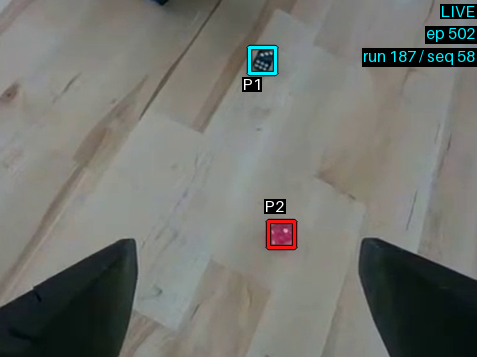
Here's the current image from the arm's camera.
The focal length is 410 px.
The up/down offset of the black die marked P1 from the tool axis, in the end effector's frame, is 3.5 centimetres up.
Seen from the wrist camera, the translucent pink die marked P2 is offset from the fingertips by 3.3 centimetres to the right.
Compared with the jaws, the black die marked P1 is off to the right.
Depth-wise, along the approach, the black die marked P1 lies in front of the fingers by 24.1 centimetres.
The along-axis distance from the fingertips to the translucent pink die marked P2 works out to 14.2 centimetres.
